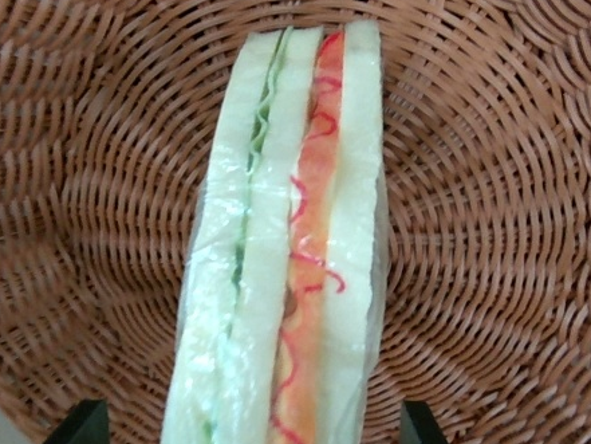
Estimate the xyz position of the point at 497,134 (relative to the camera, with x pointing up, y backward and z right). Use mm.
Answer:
(33, -196, 76)

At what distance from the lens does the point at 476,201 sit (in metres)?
0.21

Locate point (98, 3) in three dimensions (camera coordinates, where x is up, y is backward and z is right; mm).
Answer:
(77, -187, -70)

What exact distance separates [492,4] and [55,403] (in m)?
0.24

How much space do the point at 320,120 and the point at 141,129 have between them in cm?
9.3

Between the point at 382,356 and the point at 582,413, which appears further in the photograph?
the point at 382,356

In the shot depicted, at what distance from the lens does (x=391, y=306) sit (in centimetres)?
22.8

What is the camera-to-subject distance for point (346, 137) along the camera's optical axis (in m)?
0.15

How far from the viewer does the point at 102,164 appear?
0.727 ft

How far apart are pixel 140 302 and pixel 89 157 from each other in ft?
0.23

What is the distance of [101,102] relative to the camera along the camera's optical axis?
21.3 centimetres

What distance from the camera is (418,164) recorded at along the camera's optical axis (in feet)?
0.68

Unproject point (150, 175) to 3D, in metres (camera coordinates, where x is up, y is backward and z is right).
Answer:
(0.019, -0.219, -0.061)

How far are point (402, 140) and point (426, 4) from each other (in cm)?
4.9

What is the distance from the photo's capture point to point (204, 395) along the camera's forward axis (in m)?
0.13

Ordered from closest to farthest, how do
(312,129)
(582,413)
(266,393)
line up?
1. (266,393)
2. (312,129)
3. (582,413)

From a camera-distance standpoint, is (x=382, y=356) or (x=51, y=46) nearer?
(x=51, y=46)

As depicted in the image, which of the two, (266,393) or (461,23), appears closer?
(266,393)

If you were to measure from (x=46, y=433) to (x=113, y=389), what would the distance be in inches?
1.33

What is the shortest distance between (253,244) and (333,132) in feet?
0.14

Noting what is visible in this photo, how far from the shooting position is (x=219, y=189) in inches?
5.84

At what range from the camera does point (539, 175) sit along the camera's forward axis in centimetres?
19.8

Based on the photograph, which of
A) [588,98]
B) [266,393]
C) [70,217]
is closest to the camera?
[266,393]
